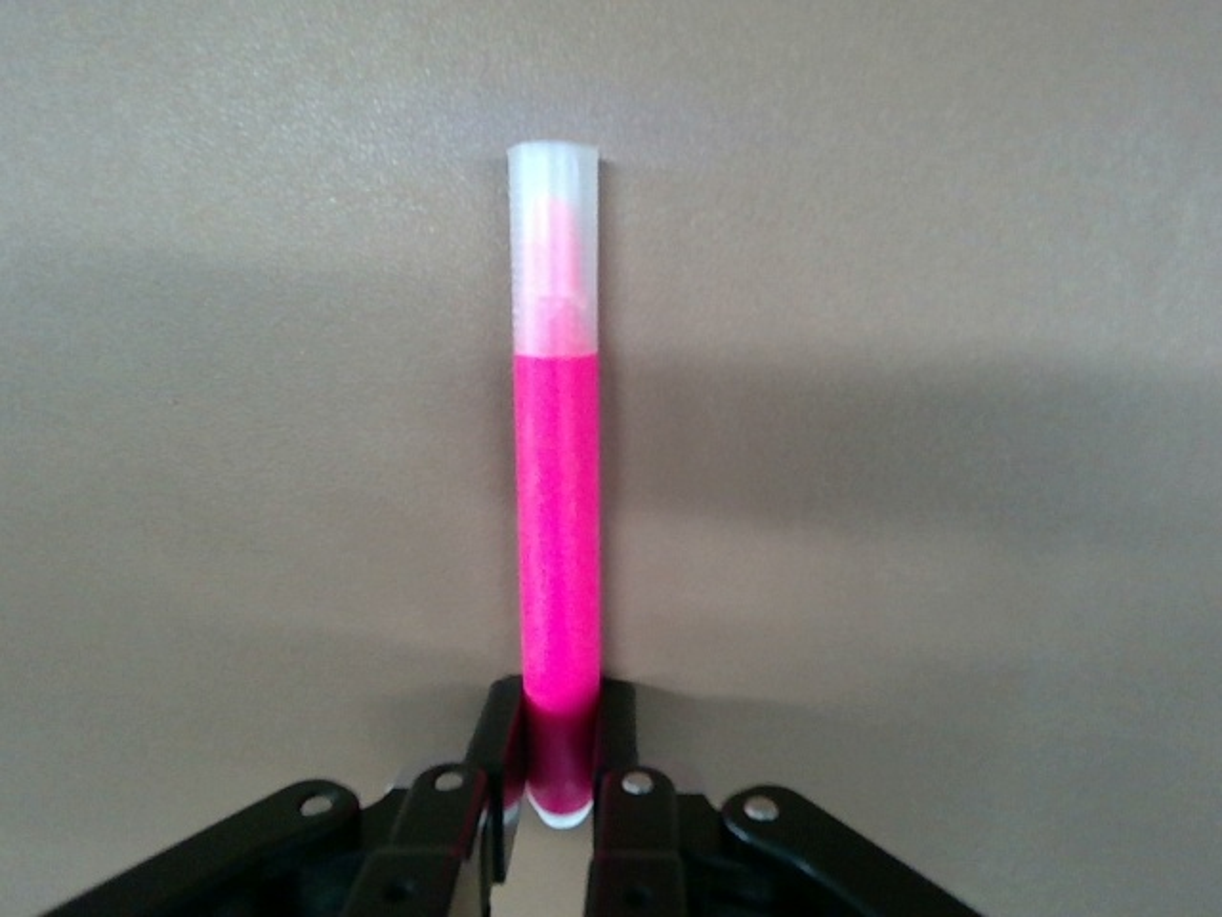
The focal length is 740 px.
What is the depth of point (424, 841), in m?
0.103
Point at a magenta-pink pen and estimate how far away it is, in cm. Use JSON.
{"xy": [554, 176], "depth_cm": 12.1}
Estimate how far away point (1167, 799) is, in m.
0.152
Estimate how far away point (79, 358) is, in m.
0.147
